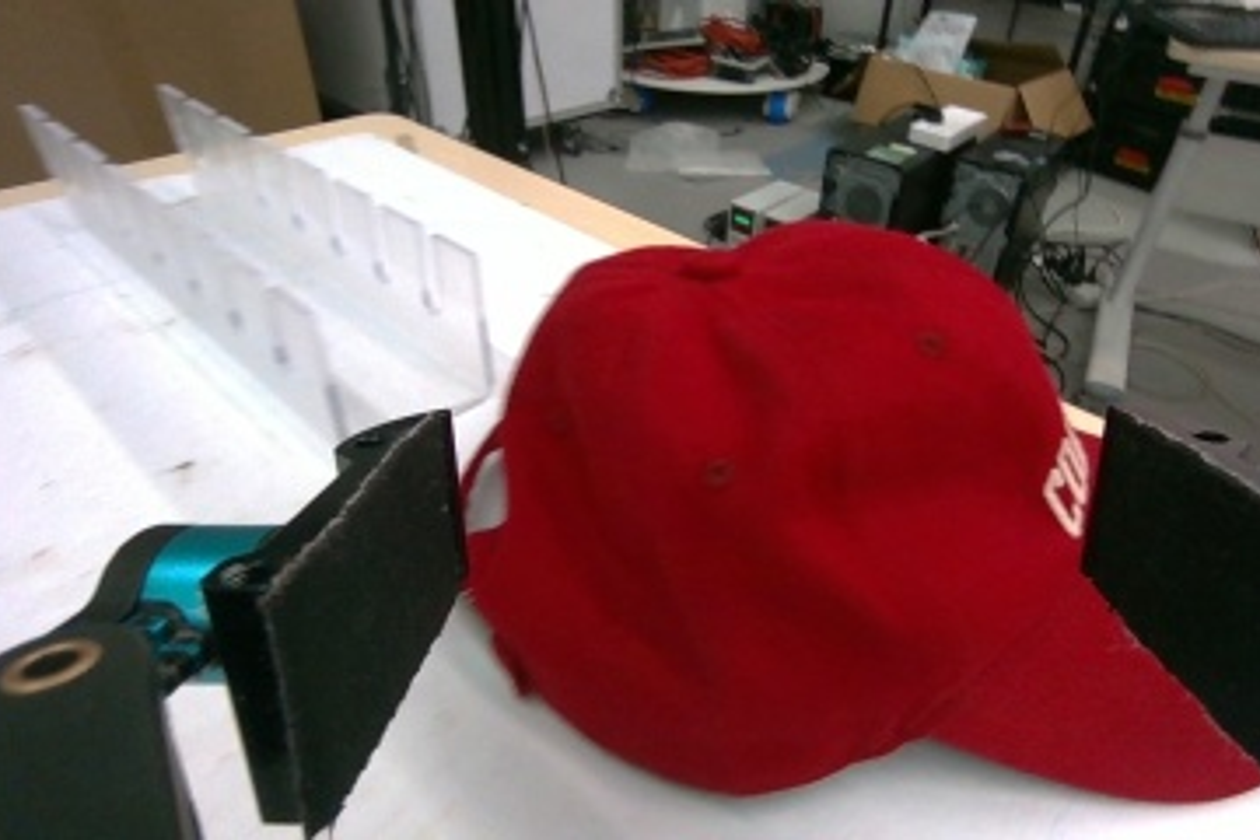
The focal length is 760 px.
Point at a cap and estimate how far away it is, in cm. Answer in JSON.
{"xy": [792, 488], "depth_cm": 16.8}
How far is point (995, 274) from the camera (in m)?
1.659
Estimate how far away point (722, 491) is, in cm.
16.9
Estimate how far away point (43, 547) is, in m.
0.249
